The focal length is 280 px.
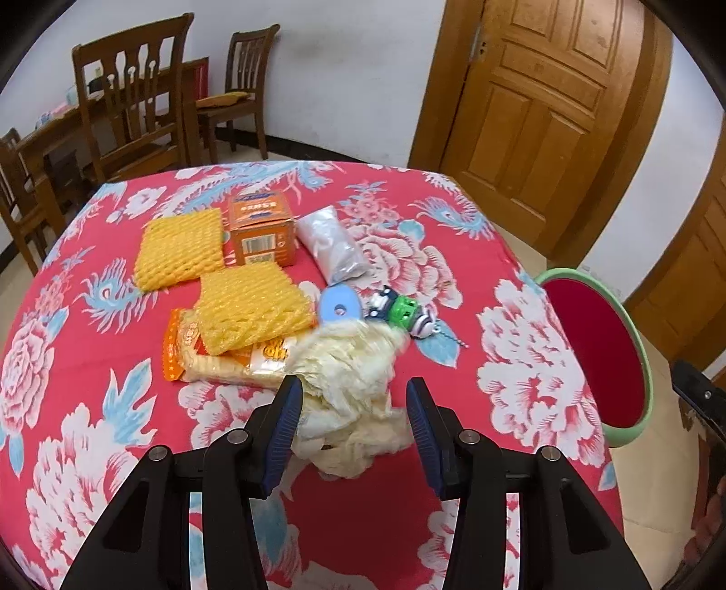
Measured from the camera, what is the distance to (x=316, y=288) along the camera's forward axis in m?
0.200

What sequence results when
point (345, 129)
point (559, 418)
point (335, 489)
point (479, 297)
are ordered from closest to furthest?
point (335, 489) < point (559, 418) < point (479, 297) < point (345, 129)

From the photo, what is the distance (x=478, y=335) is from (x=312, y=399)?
0.133 metres

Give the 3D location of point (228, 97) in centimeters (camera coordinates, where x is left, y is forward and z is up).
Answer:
(71.5, 110.5, 119.4)

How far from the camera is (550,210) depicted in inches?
44.96

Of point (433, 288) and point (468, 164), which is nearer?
point (433, 288)

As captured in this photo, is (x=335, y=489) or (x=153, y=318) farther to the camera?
(x=153, y=318)

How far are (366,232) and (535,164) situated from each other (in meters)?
1.371

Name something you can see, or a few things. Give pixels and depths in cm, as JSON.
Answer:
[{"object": "crumpled pale-yellow wrapper", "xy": [350, 386], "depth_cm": 11.9}, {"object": "orange carton", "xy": [261, 232], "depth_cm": 17.5}, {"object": "orange snack packet", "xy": [200, 359], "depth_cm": 13.2}, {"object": "pale-blue disc", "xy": [340, 307], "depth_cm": 18.9}, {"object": "silvery plastic bag", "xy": [331, 245], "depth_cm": 19.1}, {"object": "red cloth", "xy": [136, 409], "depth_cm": 12.3}]

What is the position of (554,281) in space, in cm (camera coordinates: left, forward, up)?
(-27.1, 31.3, 4.0)

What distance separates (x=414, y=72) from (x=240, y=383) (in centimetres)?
137.4

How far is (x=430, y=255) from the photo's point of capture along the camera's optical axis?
0.796ft

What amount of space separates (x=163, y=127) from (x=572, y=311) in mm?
1242

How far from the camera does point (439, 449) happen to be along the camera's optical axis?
7.4cm

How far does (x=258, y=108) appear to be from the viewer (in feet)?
4.130

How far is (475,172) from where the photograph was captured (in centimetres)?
129.5

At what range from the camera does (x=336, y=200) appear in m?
0.280

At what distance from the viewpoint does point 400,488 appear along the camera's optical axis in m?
0.124
